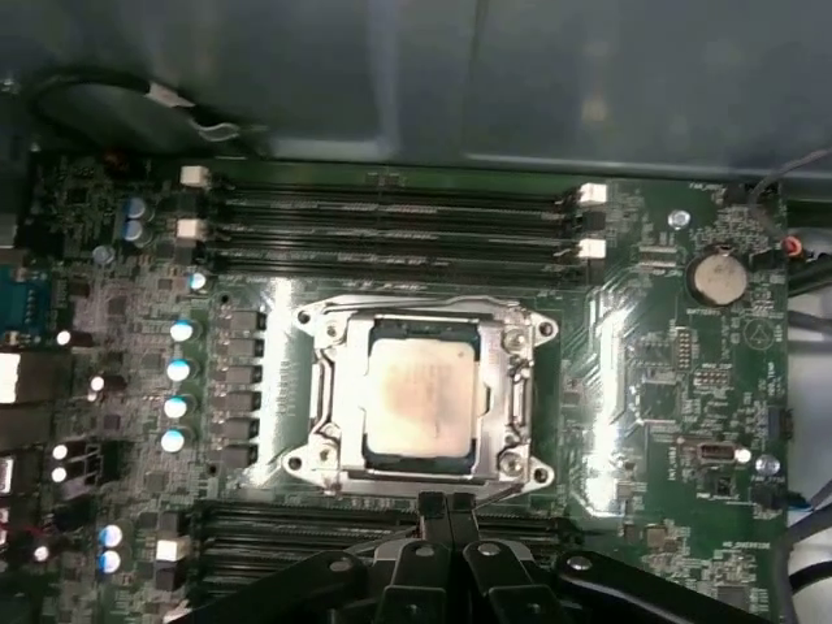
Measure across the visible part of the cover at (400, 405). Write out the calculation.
Physical size ~ 7.6 cm
Edge pixels: (399, 497), (403, 296)
Size in pixels = sqrt((403 - 399)**2 + (497 - 296)**2) = 201 px
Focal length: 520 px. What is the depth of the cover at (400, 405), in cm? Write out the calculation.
Depth = focal length * physical size / size in pixels = 520 * 7.6 / 201 = 19.7 cm
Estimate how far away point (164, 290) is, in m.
0.203
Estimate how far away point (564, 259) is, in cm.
19.7
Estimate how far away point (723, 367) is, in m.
0.200
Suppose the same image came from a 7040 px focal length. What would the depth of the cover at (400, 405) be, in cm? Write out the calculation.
Depth = focal length * physical size / size in pixels = 7040 * 7.6 / 201 = 266.2 cm
